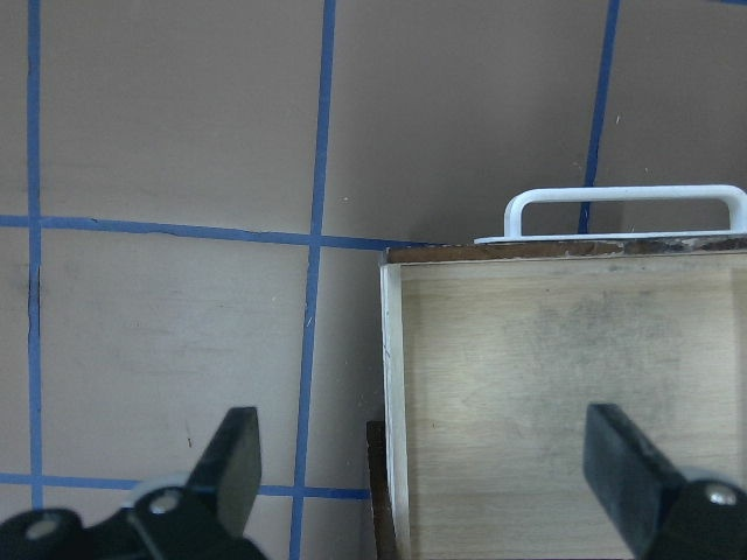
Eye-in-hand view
Operator: Before grasping the handle, should you move the gripper right? Write 1 for yes and 0 for no.
Robot: 1
Operator: How far away along the pointing direction is the handle from the gripper fingertips? Tell me briefly.
Robot: 8.5 inches ahead.
